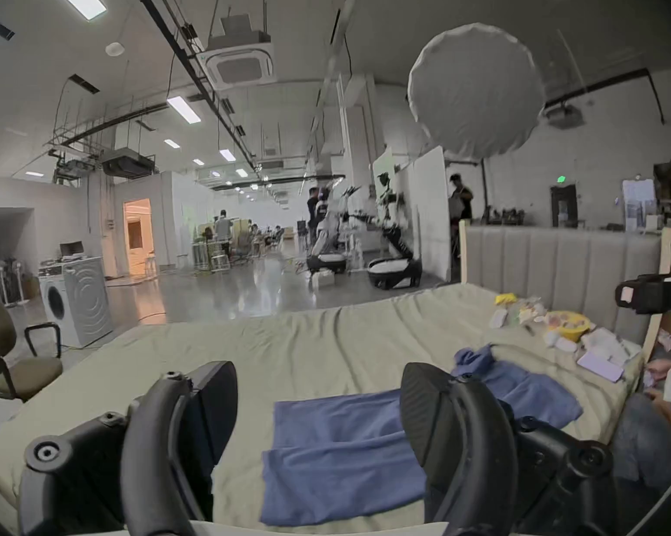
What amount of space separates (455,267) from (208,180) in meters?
7.665

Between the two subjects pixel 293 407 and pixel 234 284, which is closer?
pixel 293 407

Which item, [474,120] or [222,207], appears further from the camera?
[222,207]

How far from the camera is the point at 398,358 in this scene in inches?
28.88

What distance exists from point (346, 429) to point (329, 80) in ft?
23.116

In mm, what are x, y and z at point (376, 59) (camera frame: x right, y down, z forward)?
(1152, -5312, 4807)

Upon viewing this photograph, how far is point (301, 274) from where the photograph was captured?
477.3cm

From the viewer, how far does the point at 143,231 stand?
596.8cm

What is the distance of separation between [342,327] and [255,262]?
5.834 metres

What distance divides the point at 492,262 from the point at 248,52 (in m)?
3.522

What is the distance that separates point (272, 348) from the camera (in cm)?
85.6

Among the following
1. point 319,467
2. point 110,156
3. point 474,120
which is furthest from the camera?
point 110,156

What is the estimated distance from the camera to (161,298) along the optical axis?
3550mm

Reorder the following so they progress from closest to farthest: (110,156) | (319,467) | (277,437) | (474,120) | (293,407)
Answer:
(319,467) < (277,437) < (293,407) < (474,120) < (110,156)

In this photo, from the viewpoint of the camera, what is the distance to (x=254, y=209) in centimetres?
725.8

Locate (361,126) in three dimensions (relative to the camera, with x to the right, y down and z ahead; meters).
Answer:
(0.751, -3.795, 5.941)

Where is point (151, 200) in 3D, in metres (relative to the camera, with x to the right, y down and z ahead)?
(-5.387, -1.951, 5.733)

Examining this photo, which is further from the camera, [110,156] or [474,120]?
[110,156]

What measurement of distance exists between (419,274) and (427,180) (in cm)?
135.3

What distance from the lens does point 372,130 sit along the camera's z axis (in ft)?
19.499

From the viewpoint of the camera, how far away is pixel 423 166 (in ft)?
10.746

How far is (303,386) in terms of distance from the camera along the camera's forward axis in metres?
0.626

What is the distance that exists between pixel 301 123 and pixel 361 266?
6.031 metres
